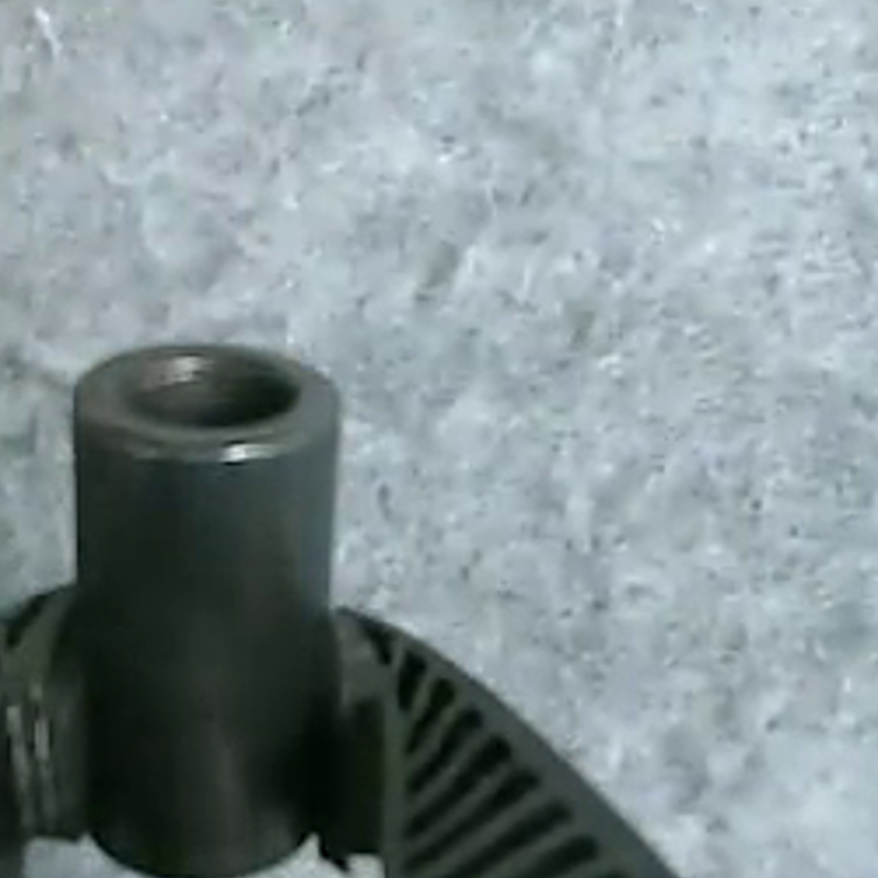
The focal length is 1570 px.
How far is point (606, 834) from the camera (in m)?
0.098
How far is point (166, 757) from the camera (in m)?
0.114
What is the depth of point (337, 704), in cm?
11.8
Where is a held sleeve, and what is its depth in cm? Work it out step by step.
Pixel: (201, 550)
Endpoints: (82, 612), (330, 612)
Size in pixels = 330 − 82 = 248 px
Physical size ≈ 1.8 cm
Distance from the camera = focal length × physical size / size in pixels = 1570 × 1.8 / 248 = 11.4 cm
